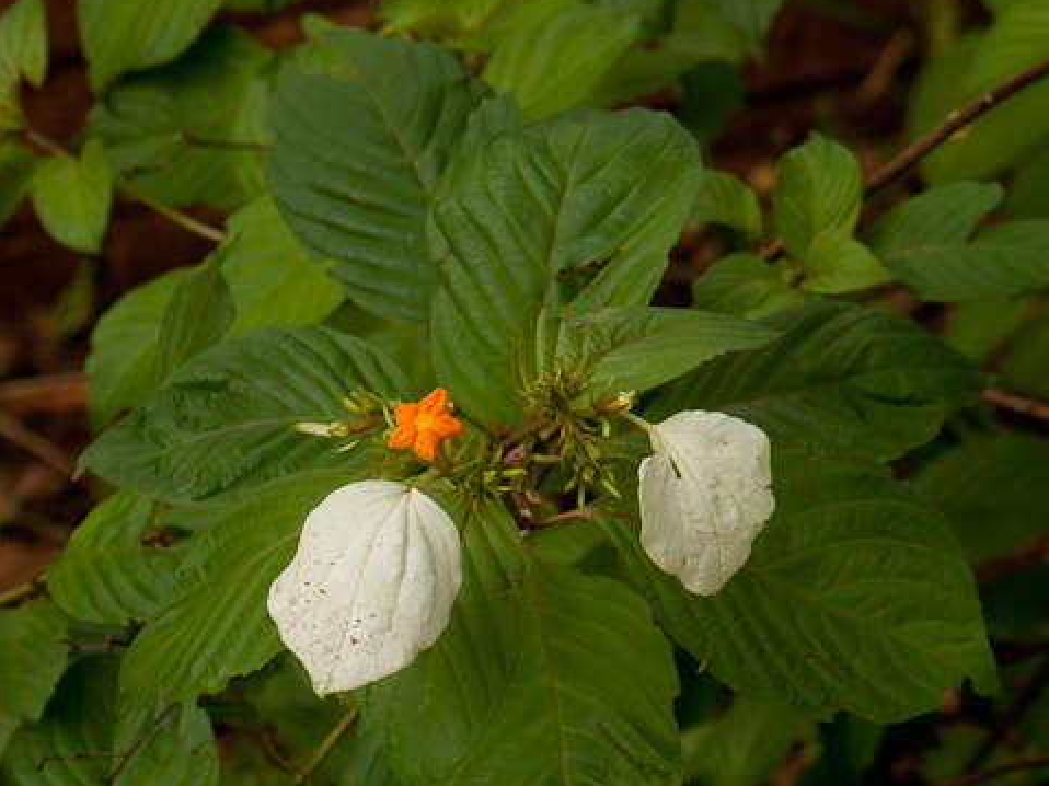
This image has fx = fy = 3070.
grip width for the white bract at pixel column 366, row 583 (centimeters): 4.5
